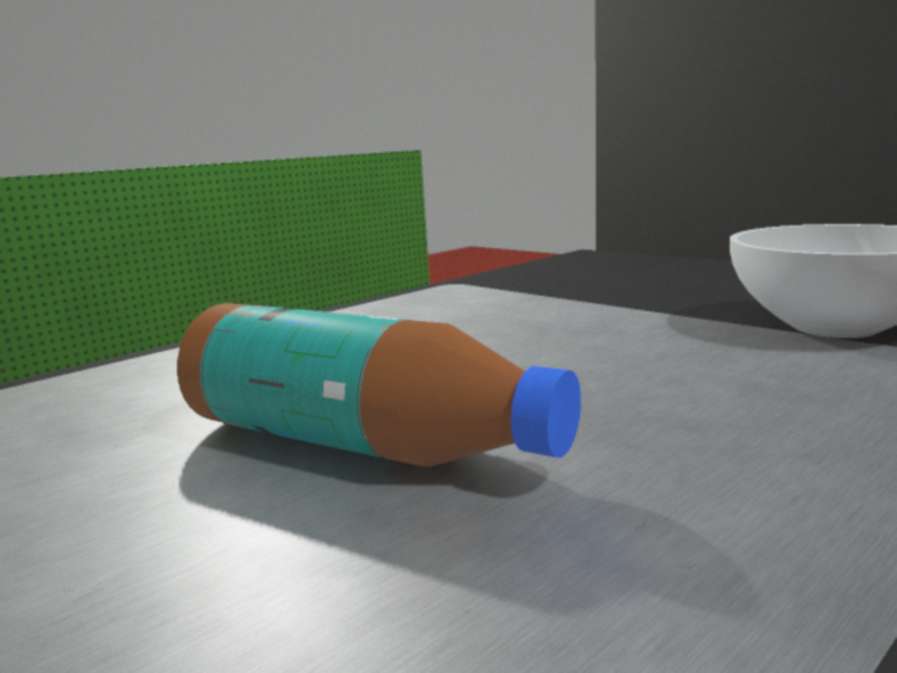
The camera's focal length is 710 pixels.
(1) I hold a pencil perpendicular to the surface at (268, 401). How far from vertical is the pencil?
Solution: 85 degrees
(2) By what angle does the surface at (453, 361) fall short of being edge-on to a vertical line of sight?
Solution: 52 degrees
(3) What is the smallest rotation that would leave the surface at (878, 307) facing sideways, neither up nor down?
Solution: 38 degrees
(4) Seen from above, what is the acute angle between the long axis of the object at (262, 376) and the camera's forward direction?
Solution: 58 degrees
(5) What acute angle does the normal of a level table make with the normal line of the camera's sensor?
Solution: 75 degrees
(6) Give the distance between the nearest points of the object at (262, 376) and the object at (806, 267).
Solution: 0.186 m
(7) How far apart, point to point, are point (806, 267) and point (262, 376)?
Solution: 0.276 m
